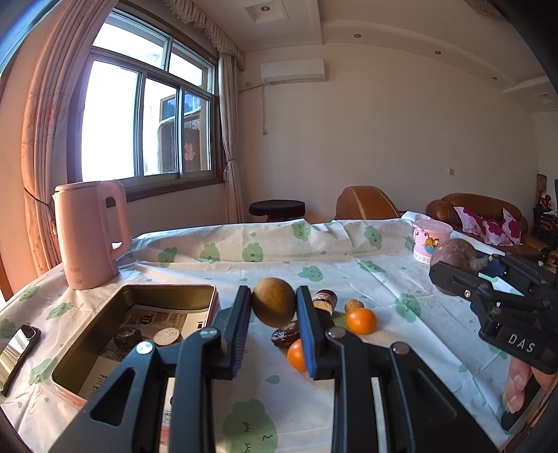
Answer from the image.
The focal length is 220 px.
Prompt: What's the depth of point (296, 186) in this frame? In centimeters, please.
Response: 254 cm

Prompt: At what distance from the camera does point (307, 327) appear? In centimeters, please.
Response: 8 cm

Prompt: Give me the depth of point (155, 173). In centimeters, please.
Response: 148 cm

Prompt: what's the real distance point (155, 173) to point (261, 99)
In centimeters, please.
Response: 168 cm

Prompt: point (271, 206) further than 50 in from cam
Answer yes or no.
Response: yes

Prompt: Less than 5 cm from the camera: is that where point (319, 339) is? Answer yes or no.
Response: no

